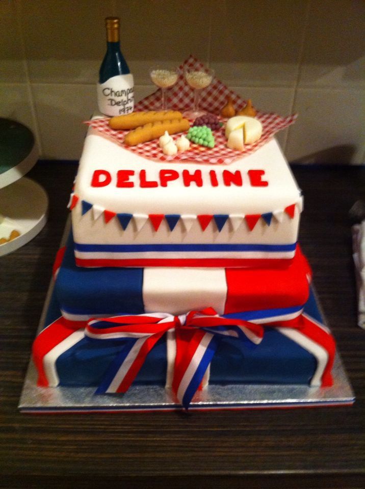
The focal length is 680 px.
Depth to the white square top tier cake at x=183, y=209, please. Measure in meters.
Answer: 0.536 m
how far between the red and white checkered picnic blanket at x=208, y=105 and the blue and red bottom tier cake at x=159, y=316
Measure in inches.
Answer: 9.1 in
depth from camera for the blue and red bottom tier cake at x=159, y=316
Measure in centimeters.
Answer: 55.9 cm
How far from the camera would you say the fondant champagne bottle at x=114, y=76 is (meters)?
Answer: 0.618 m
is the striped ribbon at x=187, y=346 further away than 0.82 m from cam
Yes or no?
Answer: No
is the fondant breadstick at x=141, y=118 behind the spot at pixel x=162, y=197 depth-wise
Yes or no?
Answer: Yes
